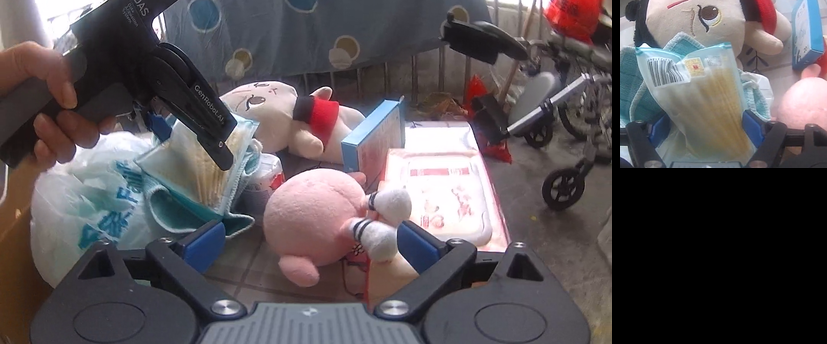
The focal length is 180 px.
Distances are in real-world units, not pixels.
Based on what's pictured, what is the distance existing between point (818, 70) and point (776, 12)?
0.329 ft

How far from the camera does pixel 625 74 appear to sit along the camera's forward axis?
14.3 cm

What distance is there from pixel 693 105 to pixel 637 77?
6.7cm

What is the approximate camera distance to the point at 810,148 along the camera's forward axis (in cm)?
7.3

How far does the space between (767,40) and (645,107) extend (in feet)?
0.51

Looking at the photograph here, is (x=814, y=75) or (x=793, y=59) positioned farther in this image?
(x=793, y=59)

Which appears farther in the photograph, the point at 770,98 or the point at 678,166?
the point at 770,98

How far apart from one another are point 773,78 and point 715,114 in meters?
0.16

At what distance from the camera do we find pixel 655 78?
0.11 metres

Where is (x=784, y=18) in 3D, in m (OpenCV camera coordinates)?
(0.093, -0.095, 0.241)

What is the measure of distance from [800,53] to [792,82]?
0.157 feet

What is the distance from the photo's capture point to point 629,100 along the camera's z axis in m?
0.15

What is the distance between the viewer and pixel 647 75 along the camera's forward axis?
0.369 feet

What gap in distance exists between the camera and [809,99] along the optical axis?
0.17 m

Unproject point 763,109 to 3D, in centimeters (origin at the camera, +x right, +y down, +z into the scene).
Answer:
(3.9, 2.6, 17.2)

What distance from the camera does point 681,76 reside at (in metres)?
0.11

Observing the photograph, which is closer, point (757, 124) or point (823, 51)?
point (757, 124)

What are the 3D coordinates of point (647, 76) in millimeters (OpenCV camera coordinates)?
(-51, -5, 112)

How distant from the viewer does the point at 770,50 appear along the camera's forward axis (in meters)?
0.21

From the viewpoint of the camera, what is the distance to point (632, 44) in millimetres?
271

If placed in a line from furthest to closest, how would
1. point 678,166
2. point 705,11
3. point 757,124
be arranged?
point 705,11
point 757,124
point 678,166

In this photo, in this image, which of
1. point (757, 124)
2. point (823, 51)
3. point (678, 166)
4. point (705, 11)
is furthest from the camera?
point (823, 51)
